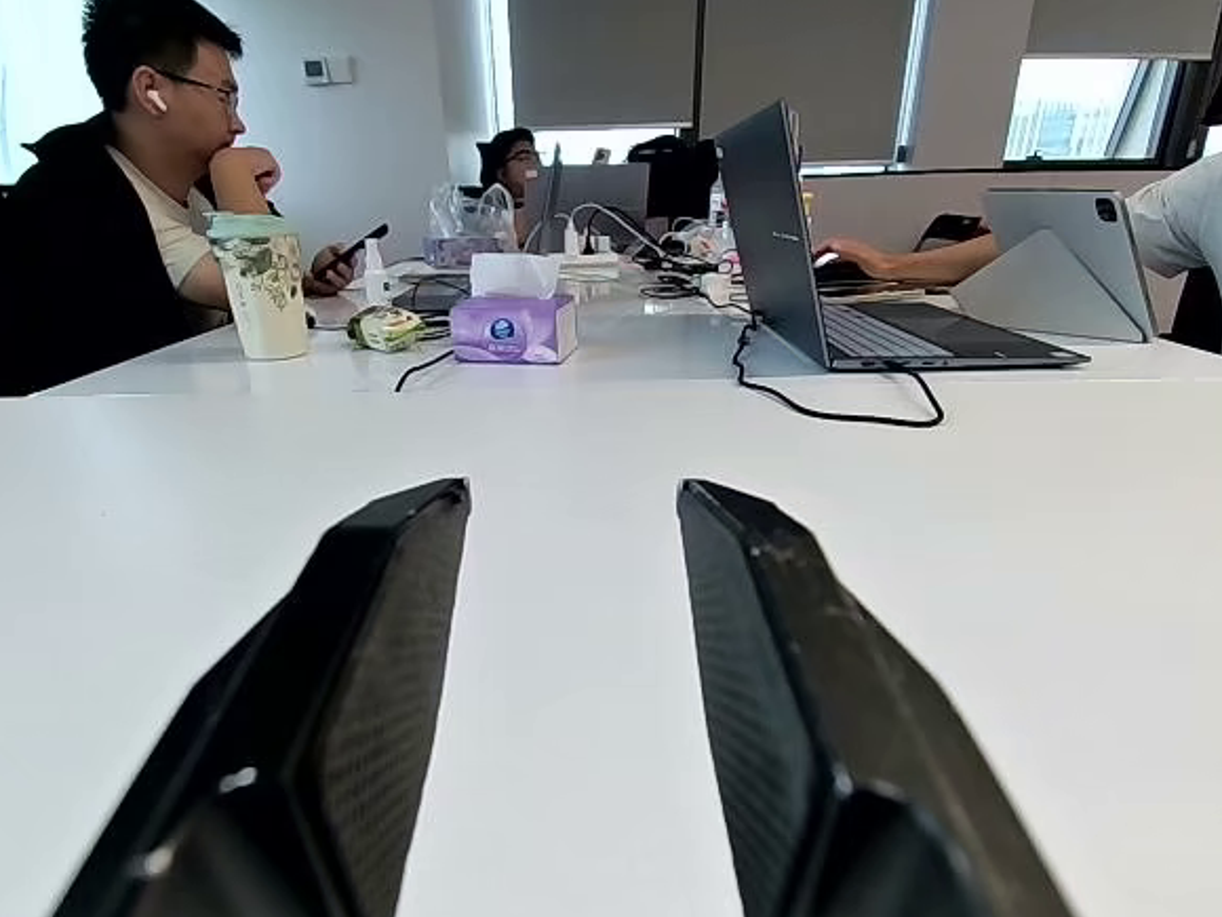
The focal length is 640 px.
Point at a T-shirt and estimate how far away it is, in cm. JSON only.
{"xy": [1199, 218], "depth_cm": 88.7}
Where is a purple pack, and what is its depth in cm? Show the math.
Pixel: (496, 329)
Opposite edges: (451, 329), (576, 329)
Size in pixels = 576 − 451 = 125 px
Actual size ≈ 13.4 cm
Distance from the camera = focal length × actual size / size in pixels = 640 × 13.4 / 125 = 68.6 cm
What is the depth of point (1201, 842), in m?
0.178
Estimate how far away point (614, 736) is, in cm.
22.1
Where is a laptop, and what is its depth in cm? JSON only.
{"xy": [848, 338], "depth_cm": 70.7}
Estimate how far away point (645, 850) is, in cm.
18.2
